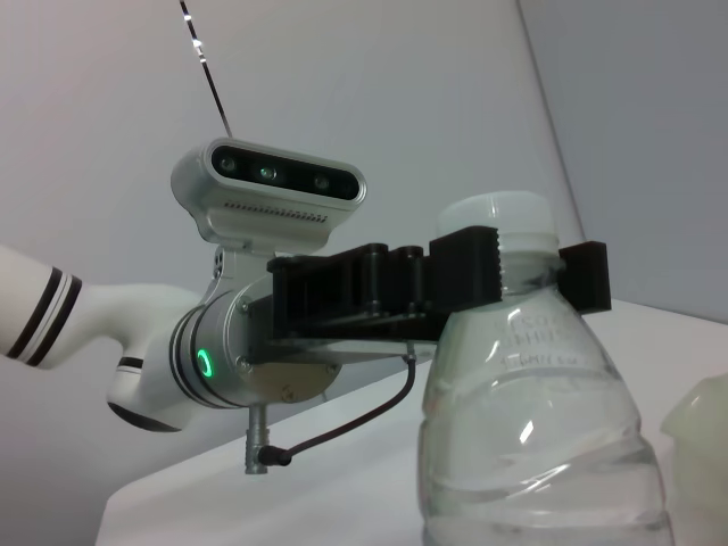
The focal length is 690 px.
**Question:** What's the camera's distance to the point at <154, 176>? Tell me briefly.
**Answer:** 73.7 cm or so.

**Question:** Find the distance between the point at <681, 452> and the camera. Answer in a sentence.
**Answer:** I'd estimate 36.6 cm.

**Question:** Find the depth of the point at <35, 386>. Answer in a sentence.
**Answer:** It's 71.0 cm away.

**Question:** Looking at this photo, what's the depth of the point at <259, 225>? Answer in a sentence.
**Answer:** It's about 30.9 cm away.

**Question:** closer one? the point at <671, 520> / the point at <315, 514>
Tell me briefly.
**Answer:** The point at <671, 520>, I think.

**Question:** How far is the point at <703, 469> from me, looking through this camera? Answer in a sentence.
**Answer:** Its depth is about 36.6 cm.

